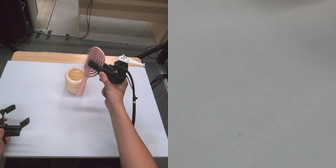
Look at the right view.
**Depth estimate for pixel x=276, y=45, please. [m] Reply in plain English.**
0.262 m or so.

**What's the camera's distance to pixel x=180, y=12, in m? Reply in plain English.**
Its depth is about 0.275 m.

**Taking pixel x=276, y=124 as the reference, how far behind it is pixel x=246, y=40 in depth, in m? Reply in plain English.**
0.058 m farther.

